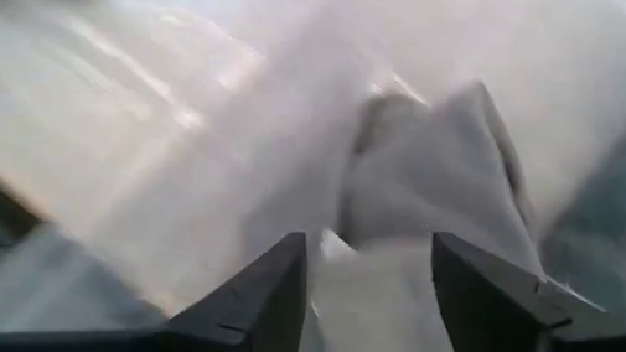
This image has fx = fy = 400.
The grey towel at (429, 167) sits 26 cm from the camera.
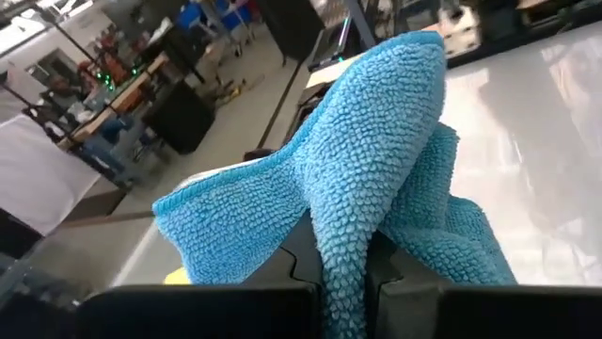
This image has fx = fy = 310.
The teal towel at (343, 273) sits 7 cm from the camera.
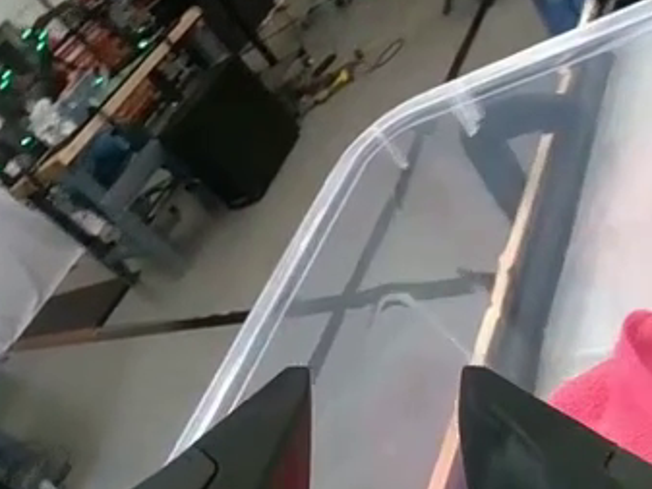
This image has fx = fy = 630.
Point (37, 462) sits 273 cm from the camera.
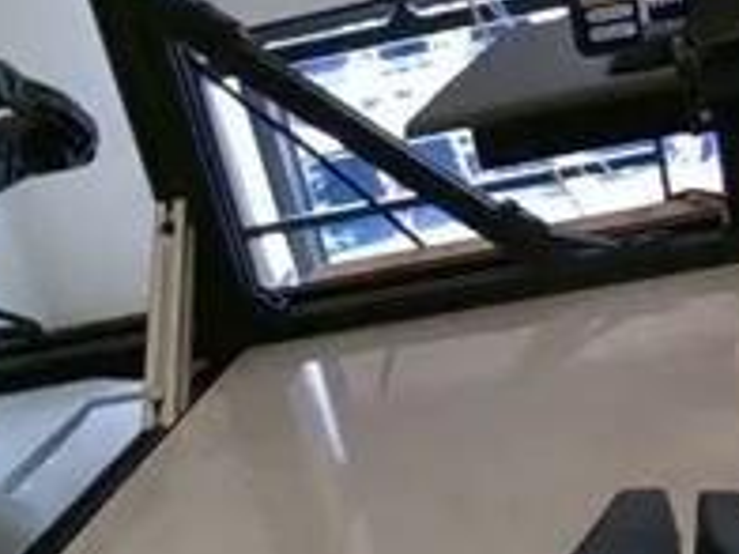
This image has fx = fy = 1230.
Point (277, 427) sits 67 cm from the camera.
